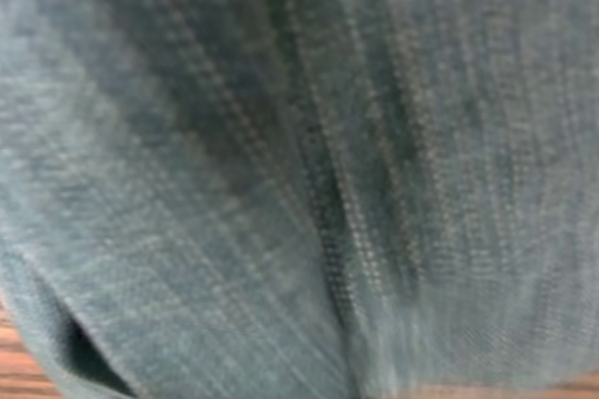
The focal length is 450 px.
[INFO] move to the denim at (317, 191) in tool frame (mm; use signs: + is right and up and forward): (11, 41, 6)
